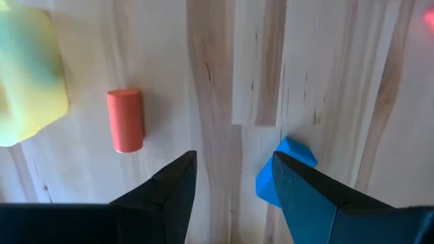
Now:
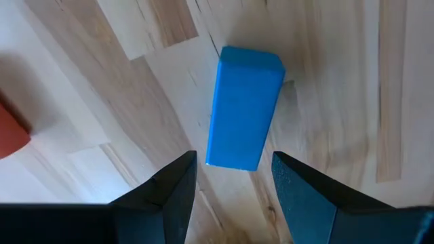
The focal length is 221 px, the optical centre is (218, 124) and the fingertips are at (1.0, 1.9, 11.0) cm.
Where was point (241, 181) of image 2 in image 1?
[259, 210]
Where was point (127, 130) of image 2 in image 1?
[206, 161]
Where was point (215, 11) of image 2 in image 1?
[288, 119]
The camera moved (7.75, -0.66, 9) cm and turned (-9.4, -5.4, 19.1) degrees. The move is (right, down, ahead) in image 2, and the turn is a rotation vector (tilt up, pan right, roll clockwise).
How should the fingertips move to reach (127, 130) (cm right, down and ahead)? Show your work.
Same point in image 1: (206, 161)
Lens distortion: small
Without the rotation = (206, 161) rotated by (9.4, 5.4, -19.1) degrees = (233, 123)
Disparity in x = 233 - 127 = 106 px
Pixels from centre = 233 - 218 = 15 px
Depth = (focal length * move right - pixels from centre * move ahead) / disparity = (221 * 7.75 - 15 * 9) / 106 = (1712.75 - 135) / 106 = 1577.75 / 106 = 14.9 cm
Right of the camera = (x - centre x) * depth / focal length = (127 - 218) * 14.9 / 221 = -6.1 cm
Down from the camera = (y - centre y) * depth / focal length = (130 - 124) * 14.9 / 221 = 0.4 cm
Offset = (right, down, depth) - fingertips = (-6.1, 0.4, 14.9) - (1.0, 1.9, 11.0) = (-7.1, -1.5, 3.9) cm
Would closing now pinch that exact spot? no
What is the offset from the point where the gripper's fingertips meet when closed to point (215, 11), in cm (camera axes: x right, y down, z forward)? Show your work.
Same point in image 1: (288, 119)
Lens distortion: small
Without the rotation = (288, 119) rotated by (9.4, 5.4, -19.1) degrees = (301, 54)
Disparity in x = 301 - 215 = 86 px
Pixels from centre = 301 - 218 = 83 px
Depth = (focal length * move right - pixels from centre * move ahead) / disparity = (221 * 7.75 - 83 * 9) / 86 = (1712.75 - 747) / 86 = 965.75 / 86 = 11.2 cm
Right of the camera = (x - centre x) * depth / focal length = (215 - 218) * 11.2 / 221 = -0.2 cm
Down from the camera = (y - centre y) * depth / focal length = (11 - 124) * 11.2 / 221 = -5.7 cm
Offset = (right, down, depth) - fingertips = (-0.2, -5.7, 11.2) - (1.0, 1.9, 11.0) = (-1.2, -7.6, 0.2) cm
Would closing now pinch that exact spot? no
